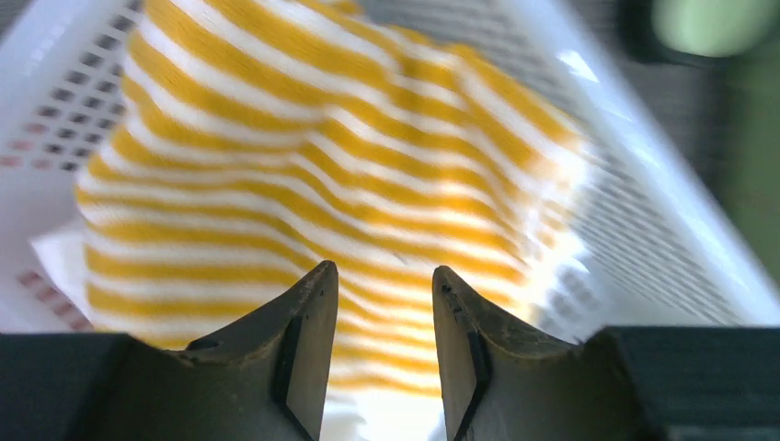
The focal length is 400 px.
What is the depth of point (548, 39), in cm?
15.2
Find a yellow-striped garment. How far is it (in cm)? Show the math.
Location: (323, 138)
Edges: (118, 127), (543, 291)
Span in the image = √((543 - 118)² + (291 - 127)²) = 456 px
True span ≈ 24.6 cm
Distance from the camera = focal length × true span / span in the image = 400 × 24.6 / 456 = 21.6 cm
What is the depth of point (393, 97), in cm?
19.5
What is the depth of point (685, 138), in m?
0.248
